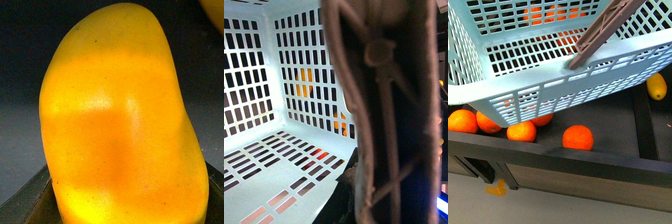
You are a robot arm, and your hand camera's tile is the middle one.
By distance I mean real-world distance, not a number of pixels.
Question: Now find how far the spot at (290, 108) is from the spot at (229, 130). Tell me briefly.
Answer: ~10.1 cm

Question: What's the distance to the spot at (345, 173) from the camera position? Tell me briefly.
Answer: 9.0 cm, roughly.

Question: Find the distance between the spot at (308, 153) and the camera. Tell me briefly.
Answer: 28.6 cm from the camera.

